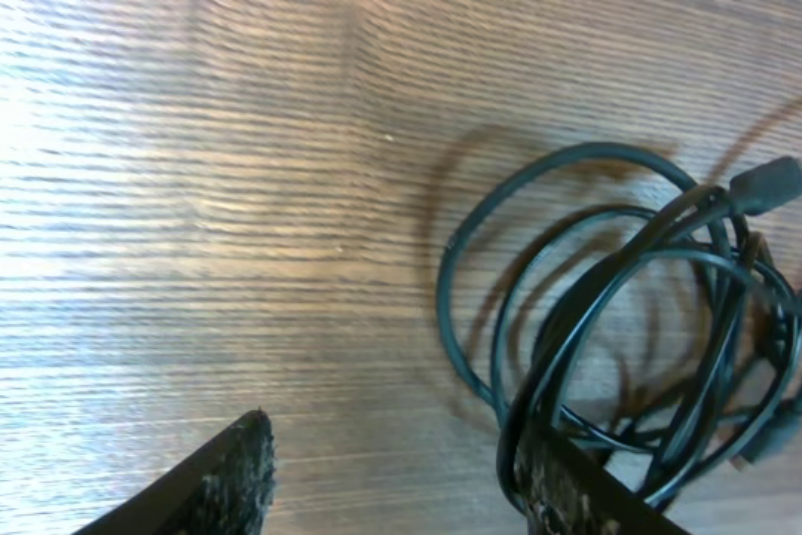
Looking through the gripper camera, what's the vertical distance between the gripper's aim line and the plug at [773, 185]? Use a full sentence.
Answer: The vertical component of the plug at [773, 185]'s offset from the gripper axis, in the wrist image, is 0.037 metres up.
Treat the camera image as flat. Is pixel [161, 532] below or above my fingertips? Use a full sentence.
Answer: In the camera image, pixel [161, 532] is below the fingertips.
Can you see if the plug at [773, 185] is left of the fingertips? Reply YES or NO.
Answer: NO
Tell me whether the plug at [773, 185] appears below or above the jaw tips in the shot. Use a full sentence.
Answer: In the shot, the plug at [773, 185] is above the jaw tips.
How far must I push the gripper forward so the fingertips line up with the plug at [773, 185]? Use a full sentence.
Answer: Measured along the approach axis, the fingertips are short of the plug at [773, 185] by 0.052 metres.
